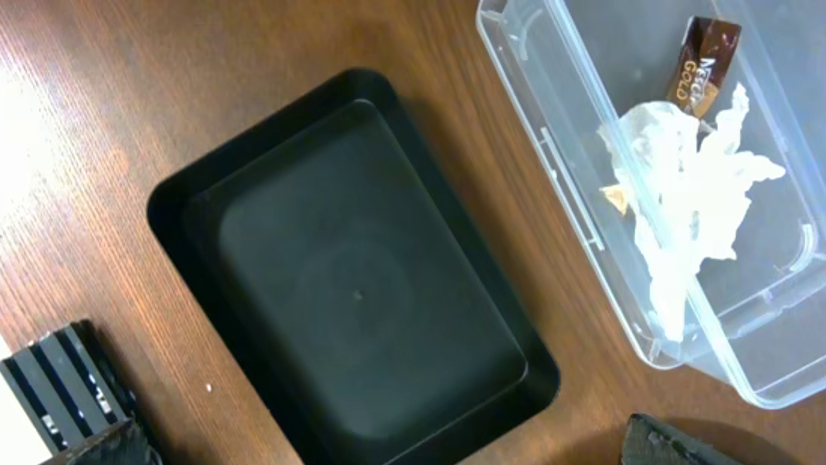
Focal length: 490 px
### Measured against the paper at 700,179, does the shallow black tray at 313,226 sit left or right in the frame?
left

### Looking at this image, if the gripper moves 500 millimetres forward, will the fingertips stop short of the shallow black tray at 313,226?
no

